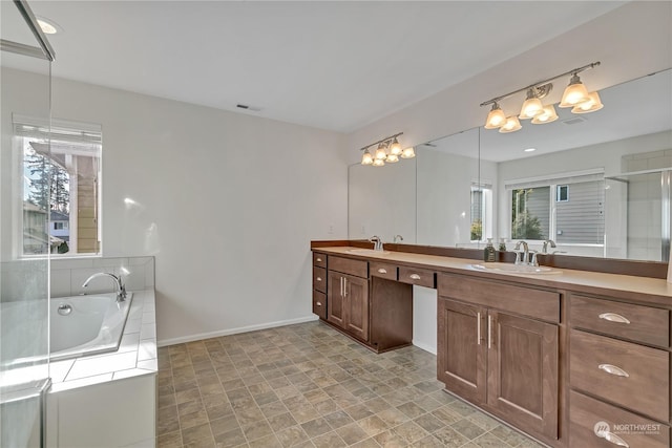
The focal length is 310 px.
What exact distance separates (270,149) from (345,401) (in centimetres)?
274

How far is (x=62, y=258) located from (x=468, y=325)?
3345mm

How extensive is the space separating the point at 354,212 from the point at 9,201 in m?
3.21

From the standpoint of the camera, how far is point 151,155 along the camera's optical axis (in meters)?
3.03

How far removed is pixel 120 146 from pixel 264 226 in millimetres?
1571

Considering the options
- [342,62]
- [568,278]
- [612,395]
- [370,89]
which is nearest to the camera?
[612,395]

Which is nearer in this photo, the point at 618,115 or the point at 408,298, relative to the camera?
the point at 618,115

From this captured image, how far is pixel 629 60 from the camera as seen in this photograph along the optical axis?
1.71 m

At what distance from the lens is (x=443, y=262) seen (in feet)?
7.90

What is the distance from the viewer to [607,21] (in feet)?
5.80

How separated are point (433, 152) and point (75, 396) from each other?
3.03m

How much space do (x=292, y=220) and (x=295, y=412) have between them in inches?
87.5

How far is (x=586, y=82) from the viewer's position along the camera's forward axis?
1.88m

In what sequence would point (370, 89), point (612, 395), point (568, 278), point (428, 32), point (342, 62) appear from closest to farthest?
point (612, 395)
point (568, 278)
point (428, 32)
point (342, 62)
point (370, 89)

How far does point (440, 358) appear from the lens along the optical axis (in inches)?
87.1

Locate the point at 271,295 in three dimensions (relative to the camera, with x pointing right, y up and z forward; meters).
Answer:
(-0.76, -0.84, 3.66)

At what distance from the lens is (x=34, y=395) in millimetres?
1298

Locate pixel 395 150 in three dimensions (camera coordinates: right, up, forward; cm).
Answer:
(63, 78, 330)

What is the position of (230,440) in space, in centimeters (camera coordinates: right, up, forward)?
(-59, -122, 175)

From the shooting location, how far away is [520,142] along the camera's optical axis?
2.30 m

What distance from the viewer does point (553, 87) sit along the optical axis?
2018 mm

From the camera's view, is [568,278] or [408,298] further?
[408,298]

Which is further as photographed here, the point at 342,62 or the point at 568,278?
the point at 342,62
